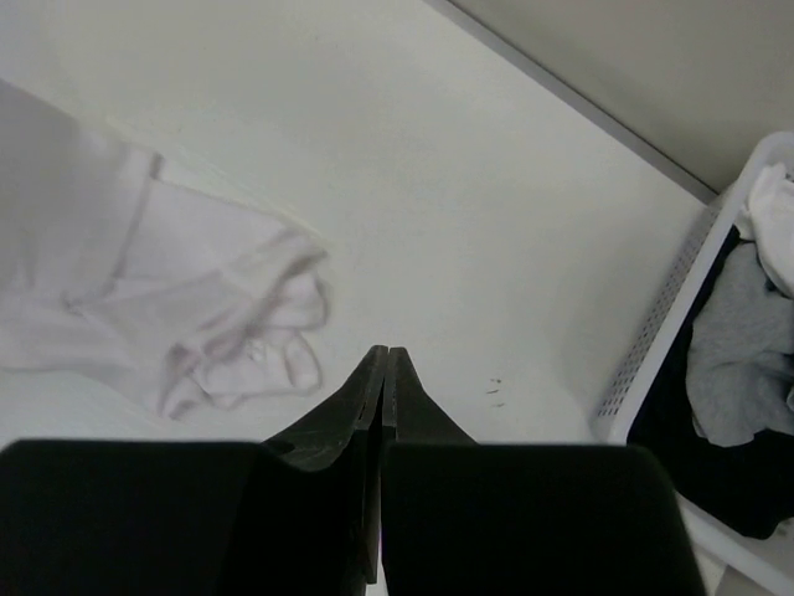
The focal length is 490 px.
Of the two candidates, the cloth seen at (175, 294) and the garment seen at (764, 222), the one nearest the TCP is the cloth.
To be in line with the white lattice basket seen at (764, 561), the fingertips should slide 11 inches right.
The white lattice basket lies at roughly 15 inches from the camera.
